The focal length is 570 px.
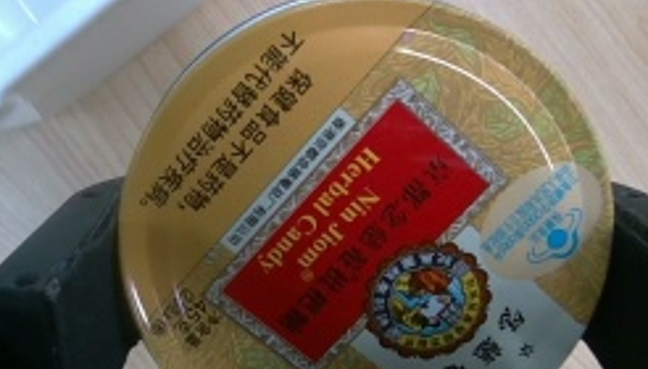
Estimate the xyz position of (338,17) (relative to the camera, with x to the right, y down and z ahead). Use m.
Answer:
(0.002, -0.021, 0.072)

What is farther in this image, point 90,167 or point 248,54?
point 90,167

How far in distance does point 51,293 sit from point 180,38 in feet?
0.603

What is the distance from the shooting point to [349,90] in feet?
0.242

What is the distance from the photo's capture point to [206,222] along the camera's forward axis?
0.251 feet

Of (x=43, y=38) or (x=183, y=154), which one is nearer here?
(x=183, y=154)

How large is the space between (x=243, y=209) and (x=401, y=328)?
0.028 metres

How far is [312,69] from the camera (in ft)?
0.240

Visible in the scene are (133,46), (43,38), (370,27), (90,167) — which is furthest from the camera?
(90,167)

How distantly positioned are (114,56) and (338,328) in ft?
0.513

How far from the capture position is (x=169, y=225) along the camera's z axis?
77 millimetres

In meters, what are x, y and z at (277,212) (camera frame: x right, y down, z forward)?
(-0.006, 0.004, 0.076)

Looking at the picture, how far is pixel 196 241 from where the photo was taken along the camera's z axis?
7.7 cm

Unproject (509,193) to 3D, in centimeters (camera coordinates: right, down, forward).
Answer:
(2.5, 0.1, 7.8)

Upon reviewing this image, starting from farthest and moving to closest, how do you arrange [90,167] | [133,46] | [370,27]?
1. [90,167]
2. [133,46]
3. [370,27]

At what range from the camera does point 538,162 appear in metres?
0.077

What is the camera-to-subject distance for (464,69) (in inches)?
2.93

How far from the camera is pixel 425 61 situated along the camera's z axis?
0.074 meters

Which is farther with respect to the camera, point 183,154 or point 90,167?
point 90,167

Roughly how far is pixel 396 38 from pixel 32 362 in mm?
59

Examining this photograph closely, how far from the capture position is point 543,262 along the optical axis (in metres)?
0.080

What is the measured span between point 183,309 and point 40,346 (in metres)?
0.019
